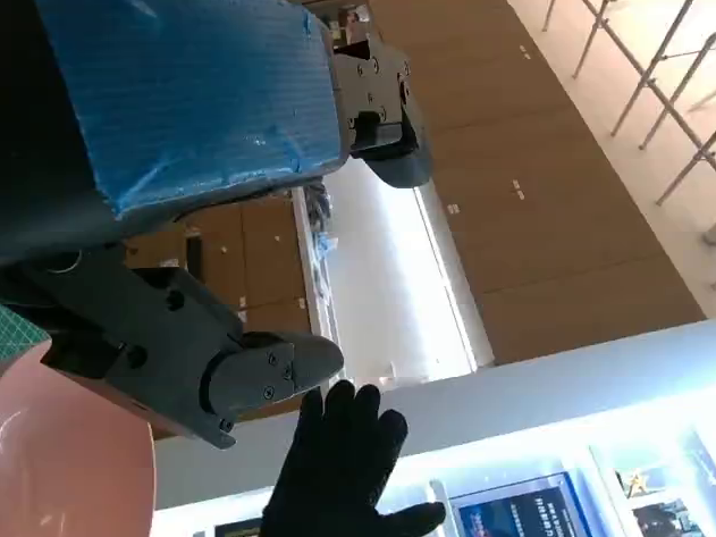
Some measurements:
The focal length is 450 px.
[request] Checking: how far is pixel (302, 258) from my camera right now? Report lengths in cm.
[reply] 186.3 cm
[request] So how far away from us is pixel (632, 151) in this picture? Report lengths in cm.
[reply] 229.4 cm
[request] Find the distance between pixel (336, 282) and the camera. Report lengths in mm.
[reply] 2011 mm
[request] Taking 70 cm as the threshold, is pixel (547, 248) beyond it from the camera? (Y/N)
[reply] Y
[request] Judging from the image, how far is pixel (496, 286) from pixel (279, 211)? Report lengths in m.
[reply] 0.971 m
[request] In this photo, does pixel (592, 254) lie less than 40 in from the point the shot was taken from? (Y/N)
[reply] N
